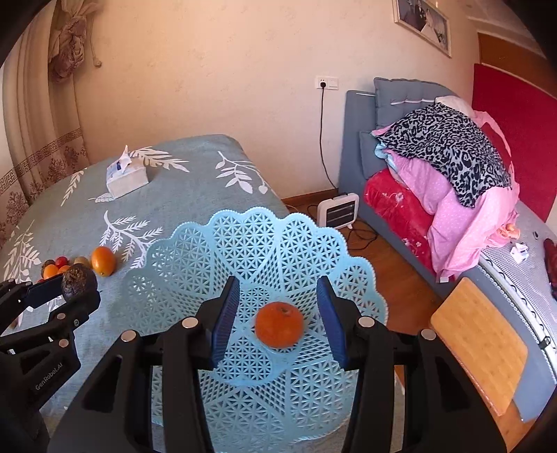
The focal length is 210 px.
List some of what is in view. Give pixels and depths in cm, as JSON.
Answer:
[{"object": "blue basket", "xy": [195, 244], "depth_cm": 21.6}]

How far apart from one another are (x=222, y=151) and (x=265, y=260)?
39.3 centimetres

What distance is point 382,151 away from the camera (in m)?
1.187

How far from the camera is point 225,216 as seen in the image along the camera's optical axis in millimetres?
222

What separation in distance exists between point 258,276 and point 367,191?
4.247ft

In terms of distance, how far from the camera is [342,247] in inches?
6.98

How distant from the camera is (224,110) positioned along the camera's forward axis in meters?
1.072

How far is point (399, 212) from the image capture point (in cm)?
109.1

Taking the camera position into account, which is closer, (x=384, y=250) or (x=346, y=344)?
(x=346, y=344)

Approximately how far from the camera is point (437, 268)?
2.835ft

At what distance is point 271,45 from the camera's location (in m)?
0.908

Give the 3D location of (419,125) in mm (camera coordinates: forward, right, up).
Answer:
(1031, 919, 657)

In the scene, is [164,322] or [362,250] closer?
[164,322]

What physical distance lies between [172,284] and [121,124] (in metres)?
1.197

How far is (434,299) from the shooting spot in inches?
36.66

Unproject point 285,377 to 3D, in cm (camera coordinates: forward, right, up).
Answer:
(14.0, 0.7, -11.8)

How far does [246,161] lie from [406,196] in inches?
40.26
